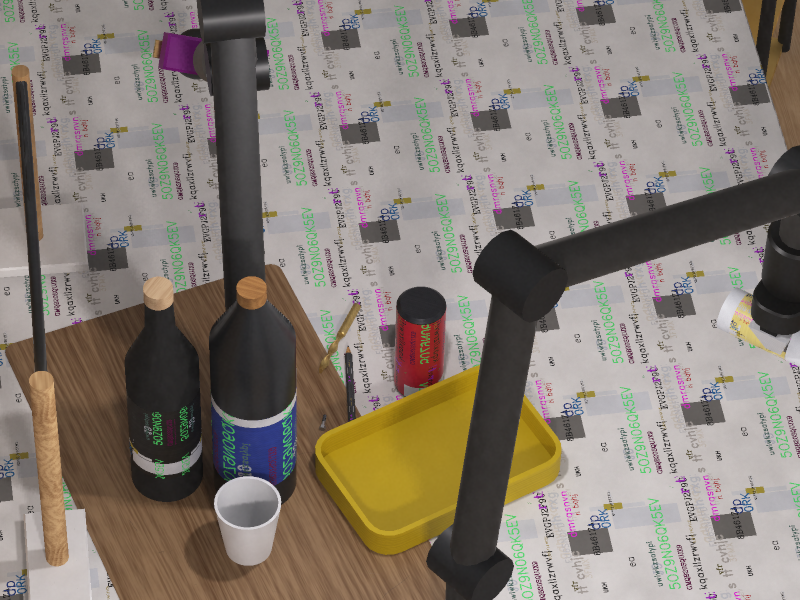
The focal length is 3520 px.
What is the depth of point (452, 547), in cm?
340.9
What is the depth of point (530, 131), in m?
4.07
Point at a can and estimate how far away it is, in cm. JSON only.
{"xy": [419, 339], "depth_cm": 372.4}
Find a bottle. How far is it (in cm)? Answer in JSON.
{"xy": [163, 402], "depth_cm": 358.2}
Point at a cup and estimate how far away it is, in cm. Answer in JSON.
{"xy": [248, 518], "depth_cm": 367.3}
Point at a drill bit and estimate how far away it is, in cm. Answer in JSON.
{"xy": [340, 335], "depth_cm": 385.3}
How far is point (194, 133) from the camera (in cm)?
405.7
